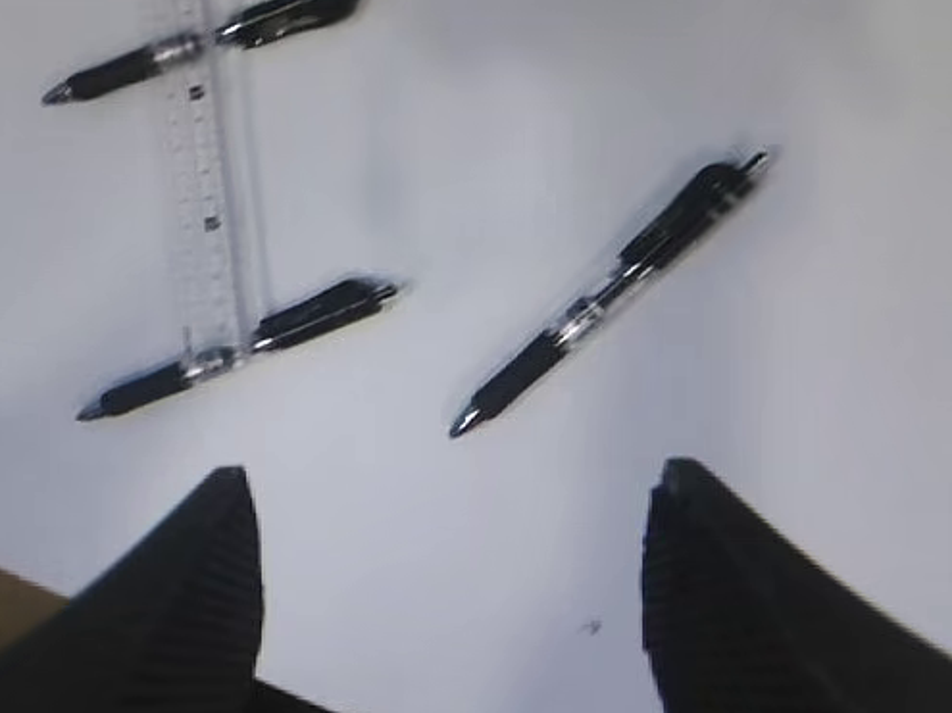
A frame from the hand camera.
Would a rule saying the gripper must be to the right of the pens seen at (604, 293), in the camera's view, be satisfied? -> no
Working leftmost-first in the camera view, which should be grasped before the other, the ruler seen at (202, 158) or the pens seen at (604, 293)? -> the ruler
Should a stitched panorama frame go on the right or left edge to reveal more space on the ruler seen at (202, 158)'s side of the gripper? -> left
